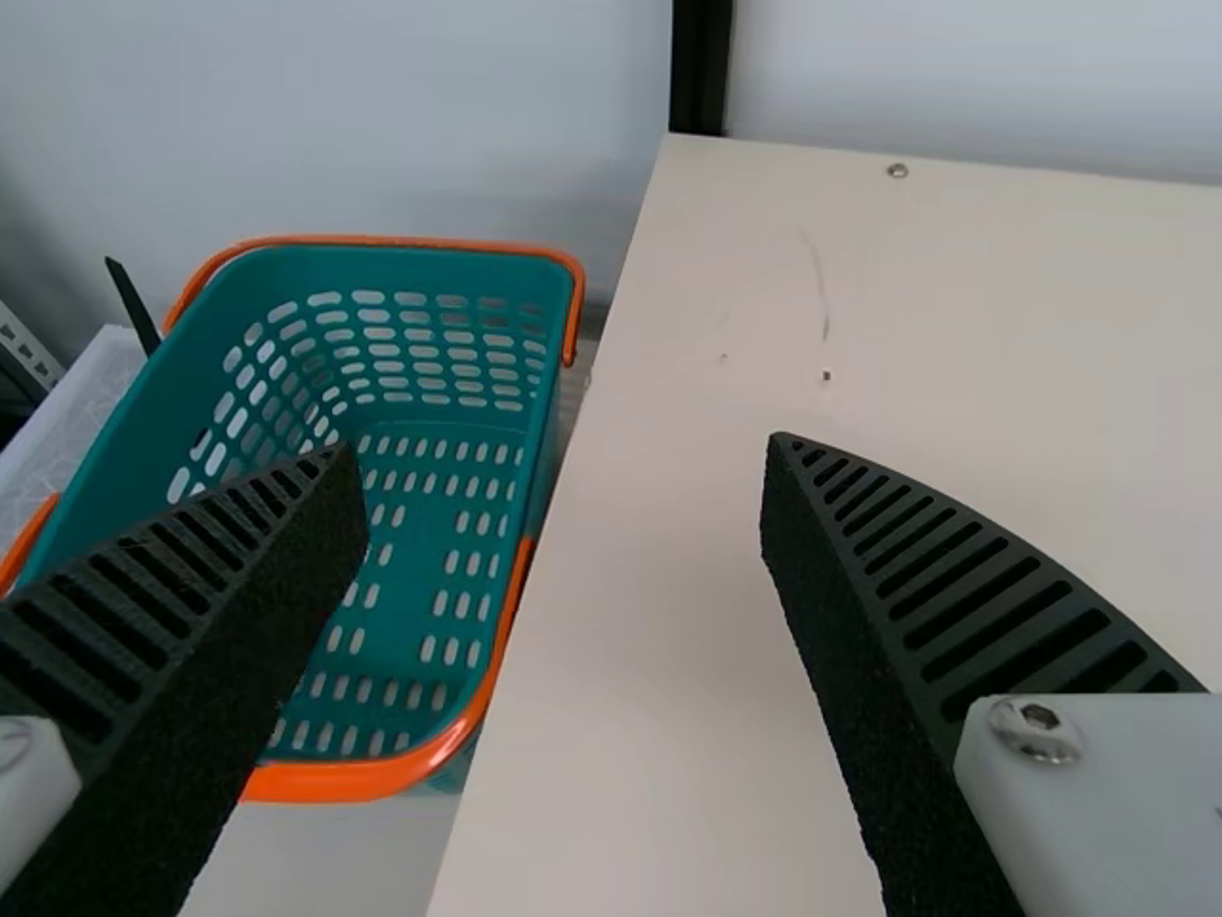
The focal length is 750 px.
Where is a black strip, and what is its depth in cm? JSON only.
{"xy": [711, 33], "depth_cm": 49.3}
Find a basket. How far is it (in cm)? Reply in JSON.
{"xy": [409, 348], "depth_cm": 63.3}
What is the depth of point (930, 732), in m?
0.074
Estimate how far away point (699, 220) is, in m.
0.496
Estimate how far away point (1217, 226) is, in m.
0.483
